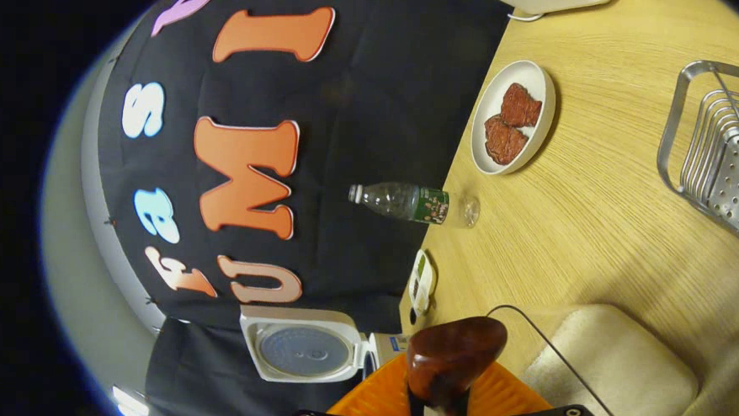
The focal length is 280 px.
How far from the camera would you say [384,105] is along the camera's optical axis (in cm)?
56.0

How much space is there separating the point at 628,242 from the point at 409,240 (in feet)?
2.143

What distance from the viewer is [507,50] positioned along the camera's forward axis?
0.377m

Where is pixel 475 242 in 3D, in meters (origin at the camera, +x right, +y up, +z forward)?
(0.179, -0.068, 0.429)

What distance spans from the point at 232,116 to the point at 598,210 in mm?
724

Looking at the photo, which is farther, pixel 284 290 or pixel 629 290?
pixel 284 290

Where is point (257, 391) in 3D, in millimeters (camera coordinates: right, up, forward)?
(-659, -1004, 978)

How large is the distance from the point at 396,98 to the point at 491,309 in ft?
1.664

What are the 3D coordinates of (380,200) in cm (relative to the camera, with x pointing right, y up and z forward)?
(1.6, 1.3, 42.5)

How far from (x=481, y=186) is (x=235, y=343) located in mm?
1216

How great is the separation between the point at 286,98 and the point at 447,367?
0.631 meters

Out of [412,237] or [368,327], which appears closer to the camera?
[412,237]

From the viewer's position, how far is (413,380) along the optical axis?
0.268 feet

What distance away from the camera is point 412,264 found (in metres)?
0.833

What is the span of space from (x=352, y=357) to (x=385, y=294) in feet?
1.430

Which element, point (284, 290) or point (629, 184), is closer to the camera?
point (629, 184)

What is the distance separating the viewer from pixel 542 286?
23.6cm

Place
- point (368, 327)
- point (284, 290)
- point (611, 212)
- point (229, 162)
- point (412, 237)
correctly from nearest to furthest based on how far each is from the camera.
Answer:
point (611, 212) < point (229, 162) < point (412, 237) < point (284, 290) < point (368, 327)

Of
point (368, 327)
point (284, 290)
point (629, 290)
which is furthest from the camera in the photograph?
point (368, 327)

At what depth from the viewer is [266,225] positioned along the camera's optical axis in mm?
740

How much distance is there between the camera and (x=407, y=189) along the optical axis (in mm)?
427

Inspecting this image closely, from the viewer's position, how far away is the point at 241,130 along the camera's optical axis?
1.929 ft

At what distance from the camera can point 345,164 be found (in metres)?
0.645
